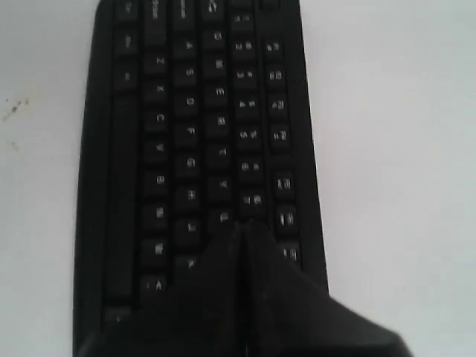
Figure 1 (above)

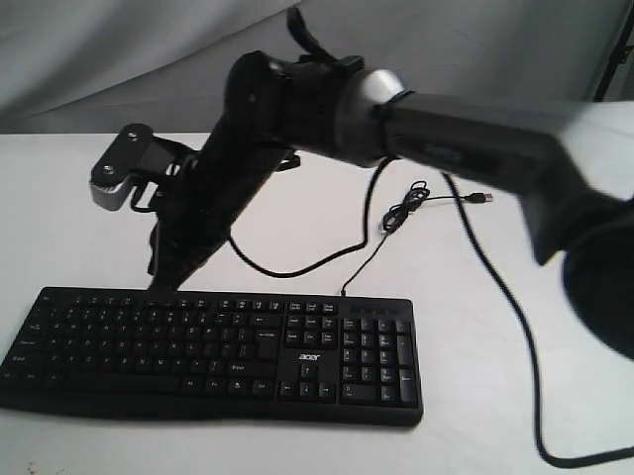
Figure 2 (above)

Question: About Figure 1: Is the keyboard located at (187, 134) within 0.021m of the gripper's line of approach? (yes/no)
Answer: No.

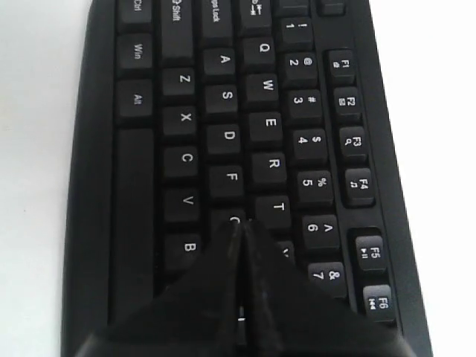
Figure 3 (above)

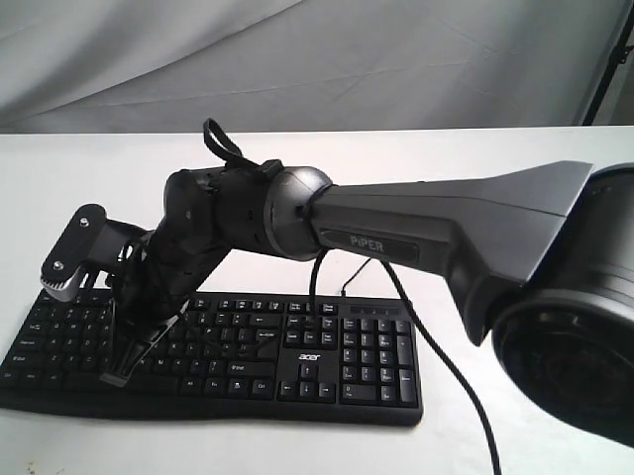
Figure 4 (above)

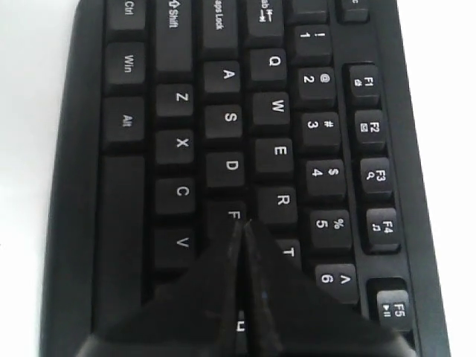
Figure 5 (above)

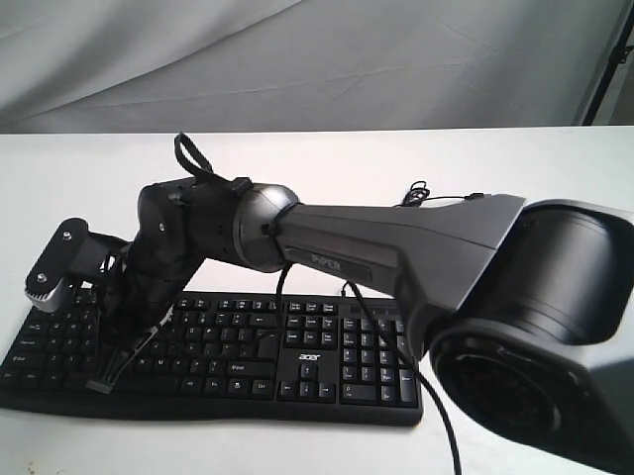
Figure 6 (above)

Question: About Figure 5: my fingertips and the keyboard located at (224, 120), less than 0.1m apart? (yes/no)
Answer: Yes.

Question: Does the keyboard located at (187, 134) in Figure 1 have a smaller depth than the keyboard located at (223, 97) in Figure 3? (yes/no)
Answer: No.

